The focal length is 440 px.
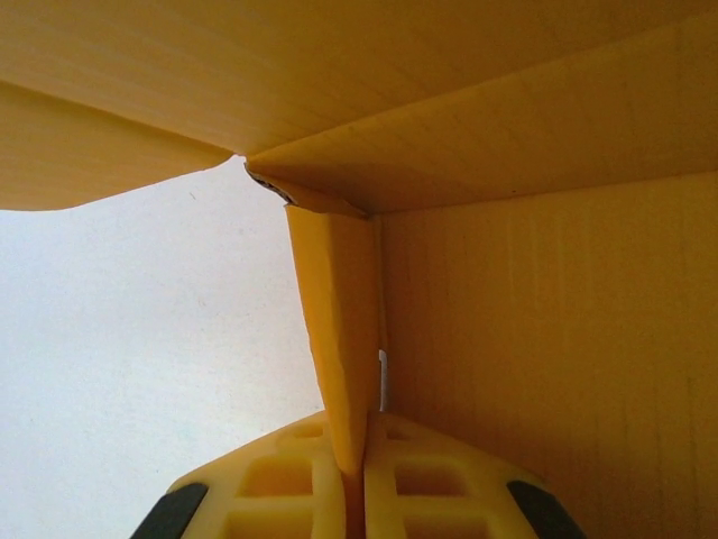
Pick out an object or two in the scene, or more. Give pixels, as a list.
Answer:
- paper box (539, 337)

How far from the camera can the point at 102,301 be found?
0.655 feet

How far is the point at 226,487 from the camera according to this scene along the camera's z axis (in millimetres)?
62

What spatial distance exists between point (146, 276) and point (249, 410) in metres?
0.075

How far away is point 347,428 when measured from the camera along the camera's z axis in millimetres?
70

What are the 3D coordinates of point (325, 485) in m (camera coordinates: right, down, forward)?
(-0.004, 0.031, 0.063)

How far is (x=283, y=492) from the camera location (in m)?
0.072

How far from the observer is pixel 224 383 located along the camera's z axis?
0.143m

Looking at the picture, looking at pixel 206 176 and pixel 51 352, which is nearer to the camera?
pixel 206 176

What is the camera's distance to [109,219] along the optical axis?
19.2cm

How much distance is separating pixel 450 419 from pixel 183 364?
0.343 feet

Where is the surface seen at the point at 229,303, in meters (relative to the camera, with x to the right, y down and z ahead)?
(-0.040, 0.011, 0.140)

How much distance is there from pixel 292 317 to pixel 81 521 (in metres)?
0.197

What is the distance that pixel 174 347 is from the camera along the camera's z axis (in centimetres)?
16.2

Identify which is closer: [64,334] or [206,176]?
[206,176]

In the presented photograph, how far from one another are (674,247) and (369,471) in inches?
2.33

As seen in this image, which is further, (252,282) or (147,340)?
(147,340)

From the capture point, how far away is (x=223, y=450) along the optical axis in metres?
0.144
